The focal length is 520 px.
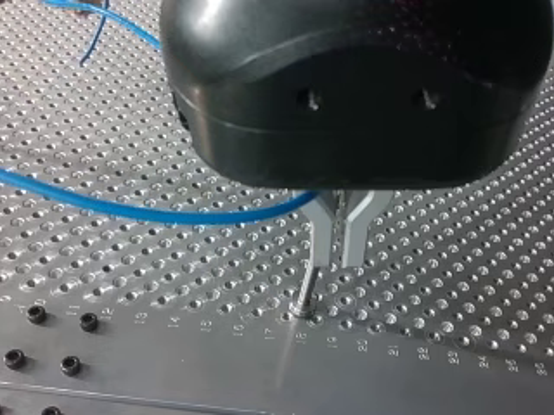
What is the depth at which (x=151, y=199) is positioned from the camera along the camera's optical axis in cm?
40.8

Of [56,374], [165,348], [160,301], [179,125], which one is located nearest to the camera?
[56,374]

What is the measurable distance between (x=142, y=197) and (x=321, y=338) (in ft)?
0.577

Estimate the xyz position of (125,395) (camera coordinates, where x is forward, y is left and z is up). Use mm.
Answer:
(286, 82, -101)

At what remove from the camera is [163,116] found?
49.9cm

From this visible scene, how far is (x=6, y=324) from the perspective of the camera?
0.308m

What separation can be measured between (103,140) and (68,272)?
15.0 cm

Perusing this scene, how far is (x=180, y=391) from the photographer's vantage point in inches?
11.47

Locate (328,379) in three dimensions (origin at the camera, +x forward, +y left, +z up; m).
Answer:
(0.310, -0.030, -0.102)

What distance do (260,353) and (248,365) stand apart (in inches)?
0.46

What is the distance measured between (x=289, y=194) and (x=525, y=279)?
0.647 feet

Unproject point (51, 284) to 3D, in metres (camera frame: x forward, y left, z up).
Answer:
(0.334, 0.141, -0.048)

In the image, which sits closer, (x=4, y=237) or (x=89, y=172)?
(x=4, y=237)

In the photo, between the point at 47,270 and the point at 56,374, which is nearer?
the point at 56,374

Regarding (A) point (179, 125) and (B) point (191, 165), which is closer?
(B) point (191, 165)

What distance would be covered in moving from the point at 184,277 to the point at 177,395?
8.6cm

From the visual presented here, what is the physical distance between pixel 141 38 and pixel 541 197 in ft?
1.506

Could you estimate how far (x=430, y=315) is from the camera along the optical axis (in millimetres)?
362

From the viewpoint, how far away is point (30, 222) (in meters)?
0.371

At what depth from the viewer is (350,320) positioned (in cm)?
34.6

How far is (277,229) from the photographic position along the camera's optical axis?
0.403 m

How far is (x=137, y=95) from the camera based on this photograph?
1.706ft

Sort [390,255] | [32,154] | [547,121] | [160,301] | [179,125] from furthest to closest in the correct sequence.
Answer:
[547,121] > [179,125] > [32,154] > [390,255] > [160,301]
